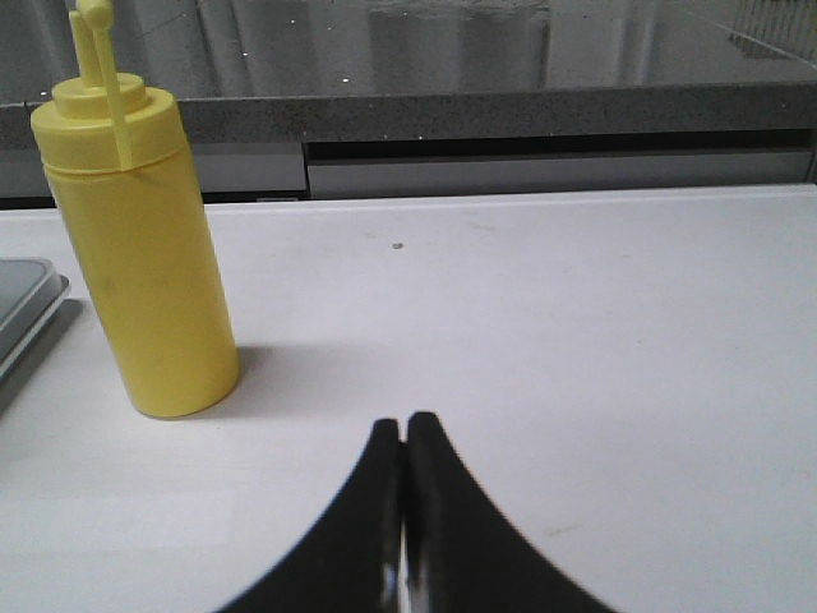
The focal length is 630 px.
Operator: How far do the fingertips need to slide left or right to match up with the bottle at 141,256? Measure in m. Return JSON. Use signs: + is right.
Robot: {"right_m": -0.125}
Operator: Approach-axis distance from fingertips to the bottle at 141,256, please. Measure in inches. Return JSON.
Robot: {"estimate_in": 7.0}
